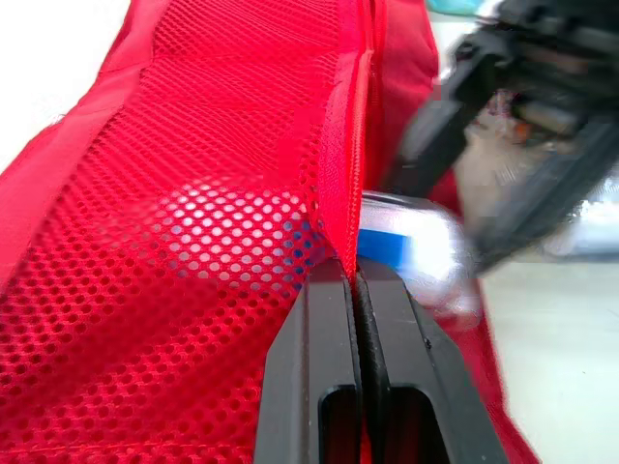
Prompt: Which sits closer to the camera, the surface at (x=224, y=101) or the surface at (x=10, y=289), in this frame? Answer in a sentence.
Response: Of the surface at (x=224, y=101) and the surface at (x=10, y=289), the lower depth value goes to the surface at (x=10, y=289).

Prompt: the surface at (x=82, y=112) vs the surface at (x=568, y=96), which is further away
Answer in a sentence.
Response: Out of the surface at (x=82, y=112) and the surface at (x=568, y=96), the one further from the camera is the surface at (x=82, y=112).

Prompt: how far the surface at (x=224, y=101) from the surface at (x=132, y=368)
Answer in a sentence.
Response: A straight line from the surface at (x=224, y=101) to the surface at (x=132, y=368) would be 4.5 inches long.

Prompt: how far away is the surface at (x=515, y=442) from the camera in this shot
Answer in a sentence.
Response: The camera's distance to the surface at (x=515, y=442) comes out to 4.5 inches.

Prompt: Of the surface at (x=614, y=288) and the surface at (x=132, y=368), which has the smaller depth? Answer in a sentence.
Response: Measured from the camera, the closer of the surface at (x=614, y=288) and the surface at (x=132, y=368) is the surface at (x=132, y=368).

